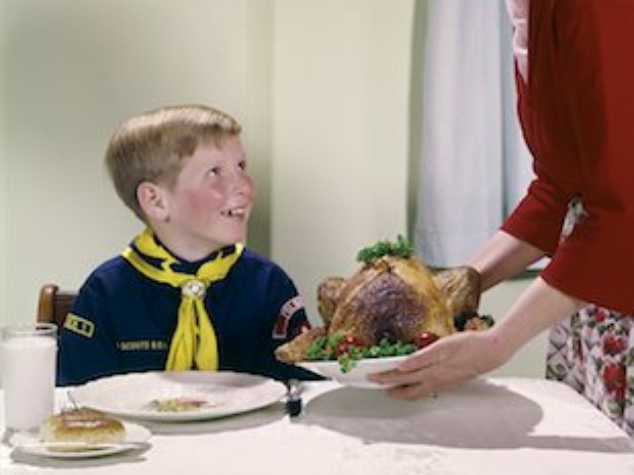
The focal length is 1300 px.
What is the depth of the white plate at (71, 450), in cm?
155.7
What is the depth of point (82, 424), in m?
1.583
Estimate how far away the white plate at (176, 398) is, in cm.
185.9
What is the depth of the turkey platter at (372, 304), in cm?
185.5
